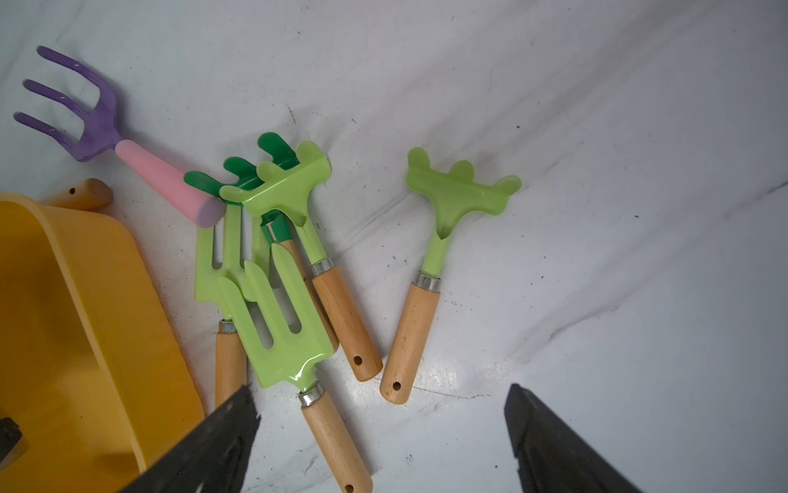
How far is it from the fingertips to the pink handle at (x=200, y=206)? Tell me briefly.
Looks like 198 mm.
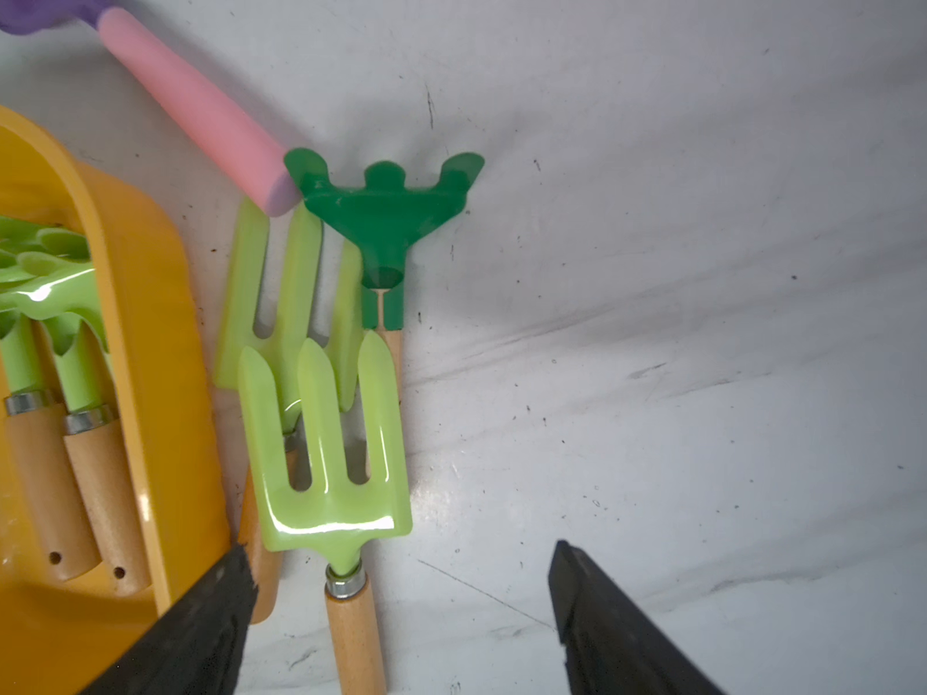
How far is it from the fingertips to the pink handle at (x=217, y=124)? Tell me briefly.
Looks like 172 mm.
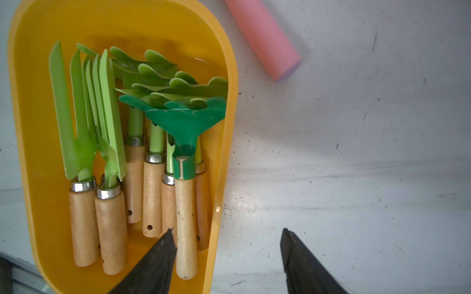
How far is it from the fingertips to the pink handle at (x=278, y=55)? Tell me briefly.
Looks like 128 mm.
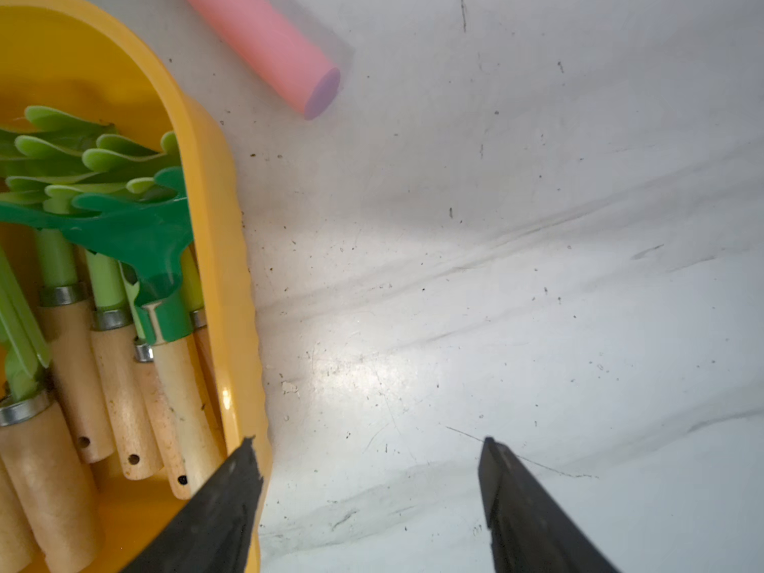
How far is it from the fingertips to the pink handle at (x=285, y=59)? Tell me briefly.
Looks like 145 mm.
